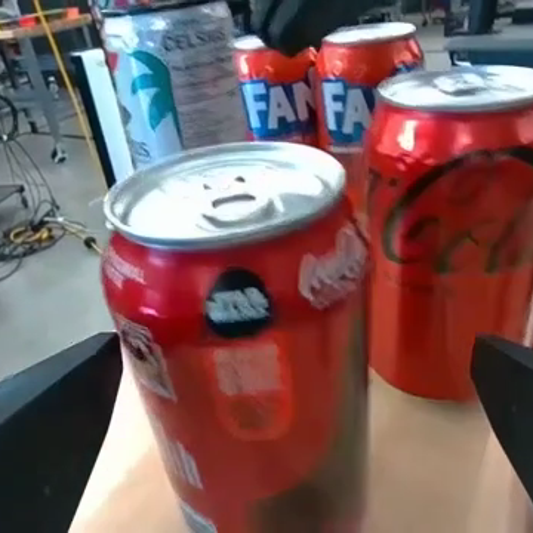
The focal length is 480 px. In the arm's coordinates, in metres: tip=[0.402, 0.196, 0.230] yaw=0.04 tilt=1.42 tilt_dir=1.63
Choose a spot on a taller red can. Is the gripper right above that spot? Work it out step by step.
Taller red can: at (461, 222)
Spot straight below the gripper: (298, 354)
Gap right in the picture ≈ 0.055 m
Gap up in the picture ≈ 0.053 m
Picture right, in the arm's axes = (cos(yaw), sin(yaw)) = (cos(0.04), sin(0.04)) = (0.999, 0.040)
Picture up, in the arm's axes = (-sin(yaw), cos(yaw)) = (-0.040, 0.999)
Move = gap right × picture right + gap up × picture up = 0.055 × (0.999, 0.040) + 0.053 × (-0.040, 0.999) = (0.053, 0.055) m
Target = tip + move = (0.402, 0.196) + (0.053, 0.055) = (0.455, 0.251) m
Length of the move = √(0.053² + 0.055²) = 0.076 m
Lined up (within 0.02 m)? 0.076 ≥ 0.02, so no
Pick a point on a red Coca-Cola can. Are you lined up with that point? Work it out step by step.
Red Coca-Cola can: at (237, 320)
Spot straight below the gripper: (298, 354)
Gap right in the picture ≈ -0.011 m
Gap up in the picture ≈ -0.008 m, after correcting for the viewing angle (in raw pixels, the point is above the landing spot)
Picture right, in the arm's axes = (cos(yaw), sin(yaw)) = (cos(0.04), sin(0.04)) = (0.999, 0.040)
Picture up, in the arm's axes = (-sin(yaw), cos(yaw)) = (-0.040, 0.999)
Move = gap right × picture right + gap up × picture up = -0.011 × (0.999, 0.040) + (-0.008) × (-0.040, 0.999) = (-0.011, -0.008) m
Target = tip + move = (0.402, 0.196) + (-0.011, -0.008) = (0.391, 0.188) m
Length of the move = √((-0.011)² + (-0.008)²) = 0.014 m
Lined up (within 0.02 m)? 0.014 < 0.02, so yes
